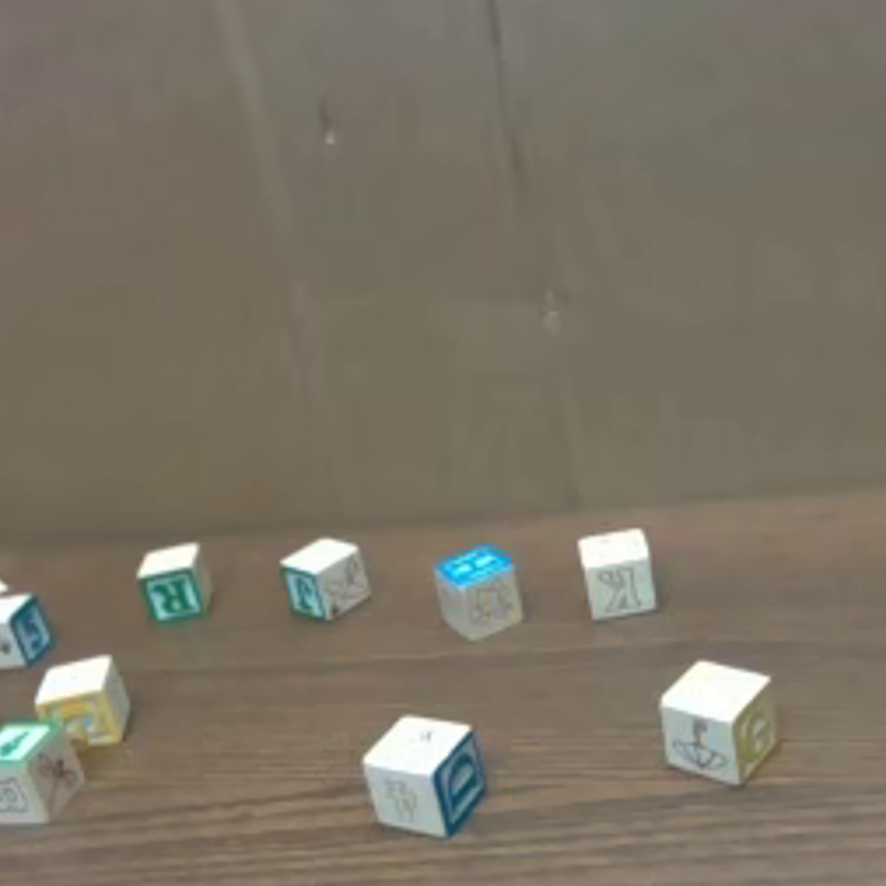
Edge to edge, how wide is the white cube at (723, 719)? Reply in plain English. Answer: Best guess: 4.0 cm.
